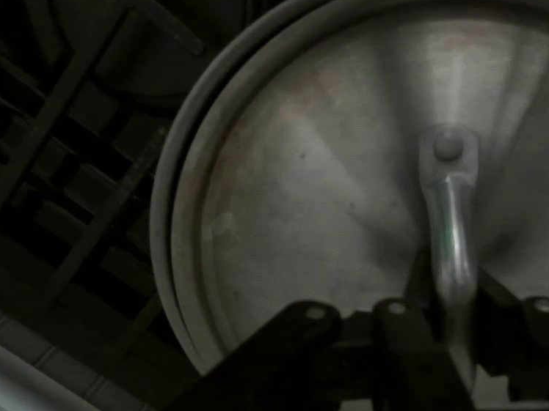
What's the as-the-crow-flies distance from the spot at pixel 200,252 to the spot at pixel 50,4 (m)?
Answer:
approx. 0.201 metres
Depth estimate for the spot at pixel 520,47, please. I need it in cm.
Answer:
approx. 15.7 centimetres
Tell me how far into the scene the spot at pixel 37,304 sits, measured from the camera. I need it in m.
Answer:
approx. 0.333 metres
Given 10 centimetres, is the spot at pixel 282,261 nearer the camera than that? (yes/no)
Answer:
no
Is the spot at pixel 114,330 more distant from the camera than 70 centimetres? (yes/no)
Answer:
no
